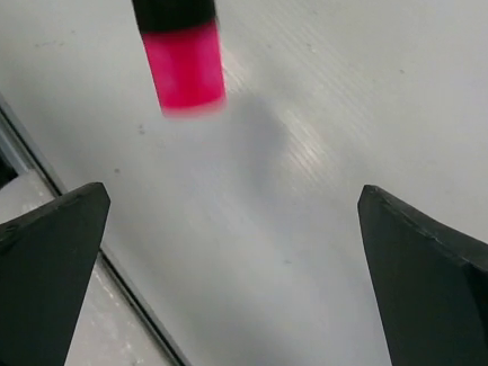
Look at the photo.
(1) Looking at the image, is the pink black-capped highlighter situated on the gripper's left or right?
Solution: Left.
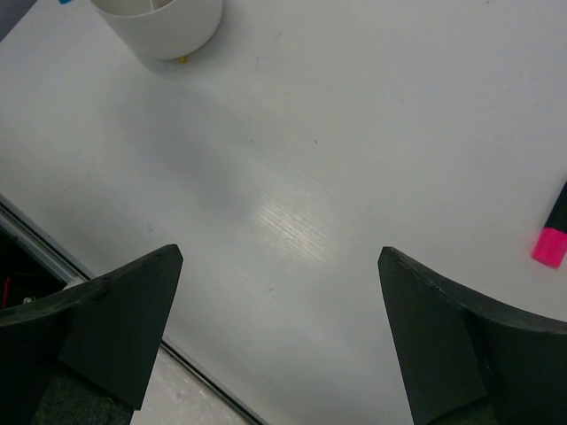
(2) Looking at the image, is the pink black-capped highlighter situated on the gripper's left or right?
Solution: Right.
